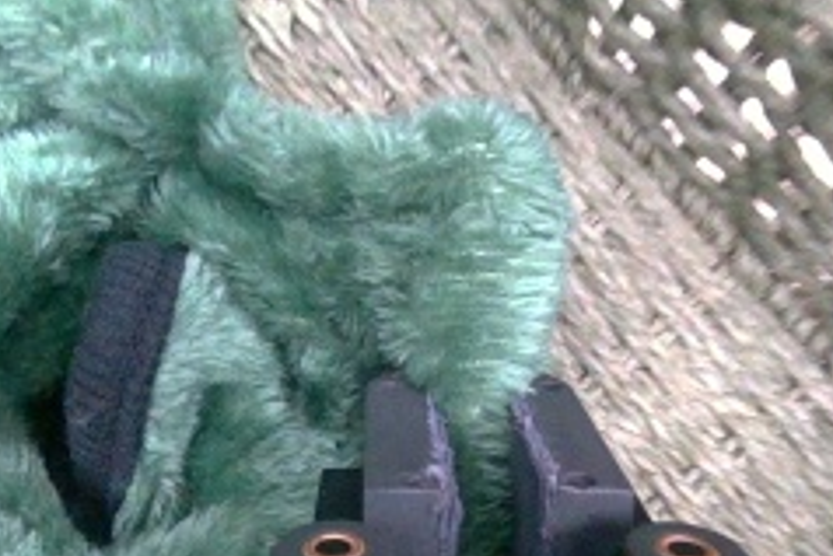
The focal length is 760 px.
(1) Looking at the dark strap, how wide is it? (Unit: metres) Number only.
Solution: 0.012
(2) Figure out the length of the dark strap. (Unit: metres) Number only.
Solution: 0.043
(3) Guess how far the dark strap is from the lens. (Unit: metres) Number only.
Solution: 0.112
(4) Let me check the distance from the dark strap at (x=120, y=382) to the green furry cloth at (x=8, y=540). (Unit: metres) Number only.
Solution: 0.026
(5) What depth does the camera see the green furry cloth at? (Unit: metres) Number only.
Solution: 0.099
